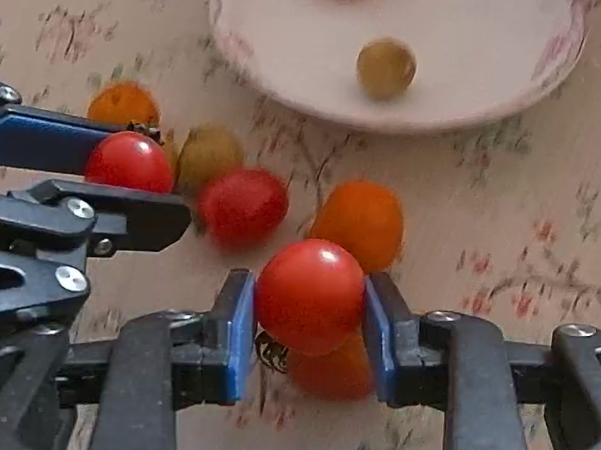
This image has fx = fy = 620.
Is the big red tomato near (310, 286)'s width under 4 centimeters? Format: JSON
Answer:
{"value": true}
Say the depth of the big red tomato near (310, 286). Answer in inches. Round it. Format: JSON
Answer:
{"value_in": 5}
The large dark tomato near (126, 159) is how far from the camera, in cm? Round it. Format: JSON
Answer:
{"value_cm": 17}
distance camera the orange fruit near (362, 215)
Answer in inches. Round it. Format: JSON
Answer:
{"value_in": 8}
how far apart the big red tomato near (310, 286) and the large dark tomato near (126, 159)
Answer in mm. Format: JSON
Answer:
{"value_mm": 71}
